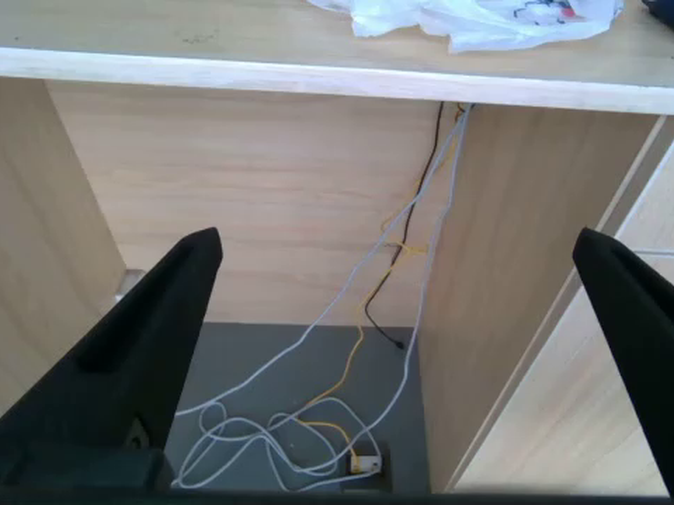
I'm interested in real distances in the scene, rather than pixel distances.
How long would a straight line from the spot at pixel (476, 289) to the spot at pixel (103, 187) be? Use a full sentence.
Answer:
The Euclidean distance from the spot at pixel (476, 289) to the spot at pixel (103, 187) measures 77.0 centimetres.
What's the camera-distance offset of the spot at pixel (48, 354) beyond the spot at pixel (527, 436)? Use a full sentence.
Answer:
From the viewpoint, the spot at pixel (48, 354) is farther than the spot at pixel (527, 436) by approximately 23.1 centimetres.
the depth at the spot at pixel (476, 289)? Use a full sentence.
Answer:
Looking through the camera, the spot at pixel (476, 289) is about 74.7 centimetres away.
